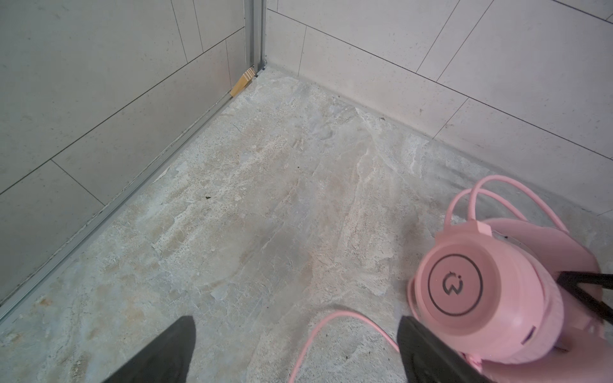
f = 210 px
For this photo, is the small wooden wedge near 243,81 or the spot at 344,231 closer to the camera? The spot at 344,231.
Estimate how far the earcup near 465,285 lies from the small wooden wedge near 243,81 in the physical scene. 43.6 cm.
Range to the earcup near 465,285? 18.2 cm.
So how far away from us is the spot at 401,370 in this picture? 22.0 cm.
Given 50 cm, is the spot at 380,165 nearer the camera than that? Yes.
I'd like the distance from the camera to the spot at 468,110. 38.0 cm.
